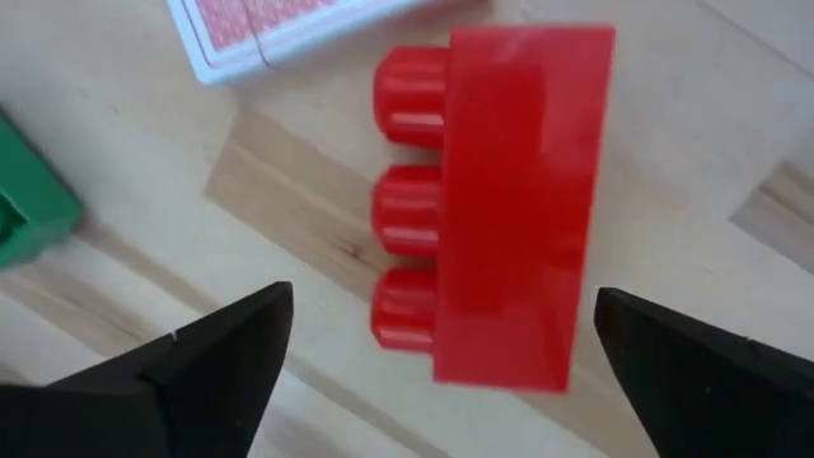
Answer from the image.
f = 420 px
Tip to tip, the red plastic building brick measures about 0.093 m.
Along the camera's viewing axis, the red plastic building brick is 0.098 m out.
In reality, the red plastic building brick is 0.056 m wide.
